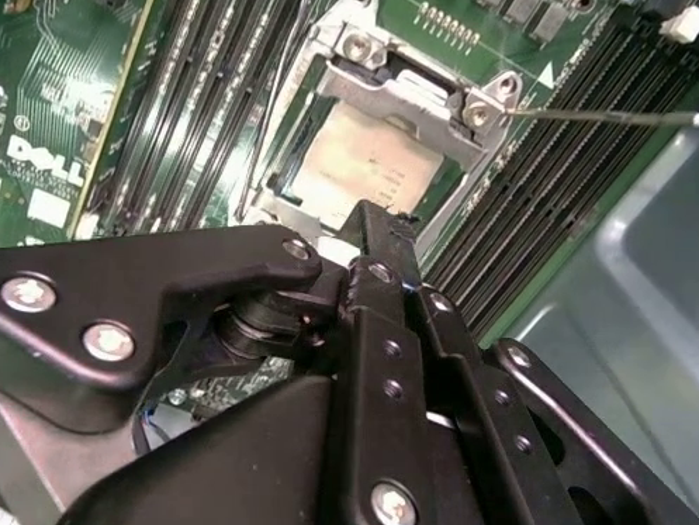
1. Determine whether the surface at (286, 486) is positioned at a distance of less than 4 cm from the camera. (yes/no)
No.
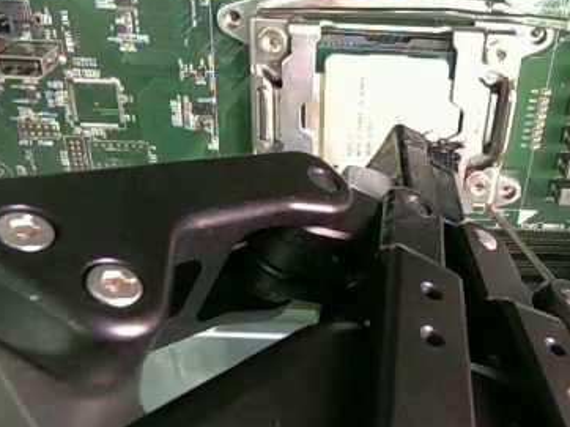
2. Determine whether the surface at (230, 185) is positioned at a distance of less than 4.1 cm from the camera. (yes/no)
No.
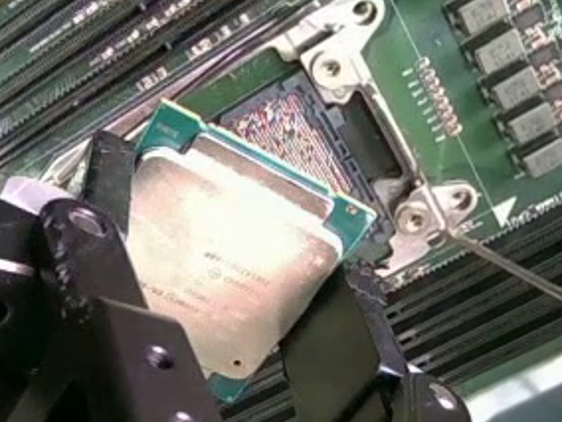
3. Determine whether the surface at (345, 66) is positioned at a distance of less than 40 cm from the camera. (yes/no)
Yes.
